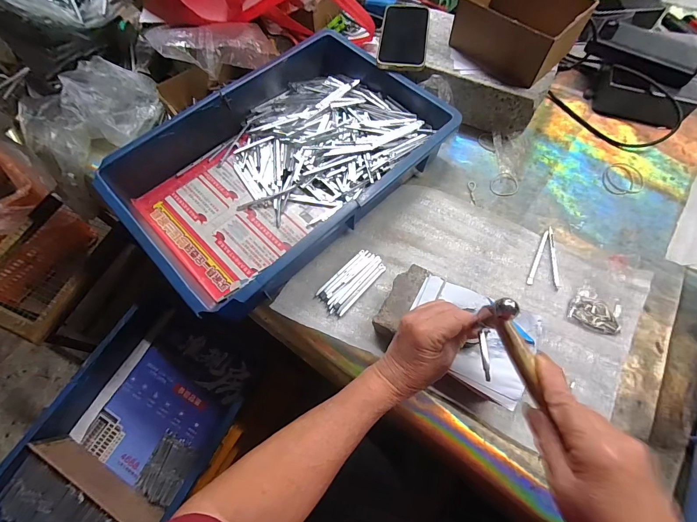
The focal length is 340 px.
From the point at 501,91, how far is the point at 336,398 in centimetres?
46.8

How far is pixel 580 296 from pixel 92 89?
0.754m

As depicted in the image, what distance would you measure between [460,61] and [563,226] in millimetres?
285

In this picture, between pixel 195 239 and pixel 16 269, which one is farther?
pixel 16 269

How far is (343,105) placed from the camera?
0.530 m

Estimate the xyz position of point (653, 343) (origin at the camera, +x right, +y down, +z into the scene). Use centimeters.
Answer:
(36.5, 9.9, 40.5)

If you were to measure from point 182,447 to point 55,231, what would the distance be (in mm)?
764

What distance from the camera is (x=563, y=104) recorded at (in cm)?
55.9

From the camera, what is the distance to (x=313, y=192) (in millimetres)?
496

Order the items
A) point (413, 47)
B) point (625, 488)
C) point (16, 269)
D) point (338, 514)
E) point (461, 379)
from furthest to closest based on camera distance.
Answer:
point (16, 269), point (413, 47), point (338, 514), point (461, 379), point (625, 488)

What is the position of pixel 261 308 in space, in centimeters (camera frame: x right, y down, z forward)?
(-11.5, 6.2, 44.6)

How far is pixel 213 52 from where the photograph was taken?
50.3cm

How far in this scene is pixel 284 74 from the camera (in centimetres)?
53.8

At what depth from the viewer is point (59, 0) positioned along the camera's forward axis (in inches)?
19.35

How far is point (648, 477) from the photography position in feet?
0.663

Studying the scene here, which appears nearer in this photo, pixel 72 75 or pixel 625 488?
pixel 625 488

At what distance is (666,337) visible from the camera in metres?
0.405

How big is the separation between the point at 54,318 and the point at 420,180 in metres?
0.735

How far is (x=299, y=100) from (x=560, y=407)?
0.520 m

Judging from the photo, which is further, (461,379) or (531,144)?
(531,144)

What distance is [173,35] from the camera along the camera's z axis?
1.533 ft

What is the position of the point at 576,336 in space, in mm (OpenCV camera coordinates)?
(276, 91, 410)

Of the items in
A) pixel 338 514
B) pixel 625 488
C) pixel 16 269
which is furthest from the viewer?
pixel 16 269
